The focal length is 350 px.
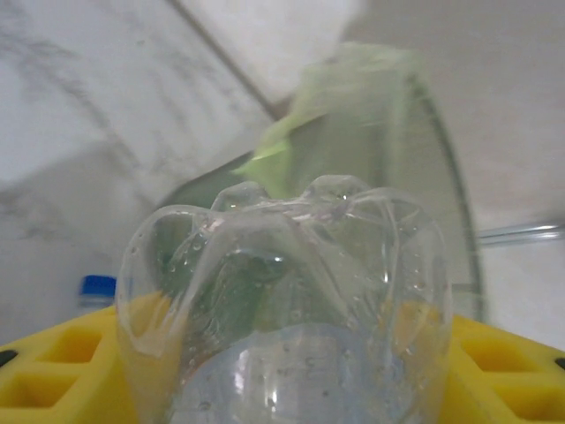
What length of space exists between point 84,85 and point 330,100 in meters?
0.283

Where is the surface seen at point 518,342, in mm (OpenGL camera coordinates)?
(47, -26, -68)

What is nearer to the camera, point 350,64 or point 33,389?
point 33,389

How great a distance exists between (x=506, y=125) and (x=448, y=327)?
62.9 centimetres

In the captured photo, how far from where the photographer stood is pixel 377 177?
0.186m

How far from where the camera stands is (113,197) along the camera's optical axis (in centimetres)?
35.8

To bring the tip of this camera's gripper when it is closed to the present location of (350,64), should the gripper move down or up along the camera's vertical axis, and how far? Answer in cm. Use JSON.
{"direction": "up", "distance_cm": 12.2}

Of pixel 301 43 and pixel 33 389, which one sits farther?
pixel 301 43

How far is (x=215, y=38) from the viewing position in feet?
1.747

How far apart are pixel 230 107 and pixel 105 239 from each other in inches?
11.20

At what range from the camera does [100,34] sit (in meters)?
0.382

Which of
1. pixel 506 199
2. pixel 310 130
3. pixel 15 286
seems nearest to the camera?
pixel 310 130

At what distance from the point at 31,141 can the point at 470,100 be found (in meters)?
0.591

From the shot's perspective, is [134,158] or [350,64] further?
[134,158]

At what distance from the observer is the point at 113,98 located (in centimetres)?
37.9

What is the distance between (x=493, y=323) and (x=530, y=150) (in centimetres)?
39.6

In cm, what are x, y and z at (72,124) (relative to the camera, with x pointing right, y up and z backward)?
(-20.7, 8.5, -33.9)

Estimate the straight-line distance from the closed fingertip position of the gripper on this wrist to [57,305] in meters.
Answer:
0.288

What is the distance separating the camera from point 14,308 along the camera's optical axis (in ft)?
0.903

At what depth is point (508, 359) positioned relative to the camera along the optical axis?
6.6 cm

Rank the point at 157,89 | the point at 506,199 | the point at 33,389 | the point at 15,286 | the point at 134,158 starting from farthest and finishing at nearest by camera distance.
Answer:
1. the point at 506,199
2. the point at 157,89
3. the point at 134,158
4. the point at 15,286
5. the point at 33,389

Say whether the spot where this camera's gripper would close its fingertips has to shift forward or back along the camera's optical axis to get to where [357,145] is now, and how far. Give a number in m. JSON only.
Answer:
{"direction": "forward", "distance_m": 0.098}

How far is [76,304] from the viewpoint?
0.310 metres

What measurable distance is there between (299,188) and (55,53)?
297mm

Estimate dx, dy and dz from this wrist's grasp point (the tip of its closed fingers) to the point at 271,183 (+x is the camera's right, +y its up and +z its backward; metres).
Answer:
(-0.008, 0.049, -0.157)

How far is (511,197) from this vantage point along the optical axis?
0.732 metres

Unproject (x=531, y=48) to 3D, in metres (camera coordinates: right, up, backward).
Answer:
(0.336, 0.218, -0.460)
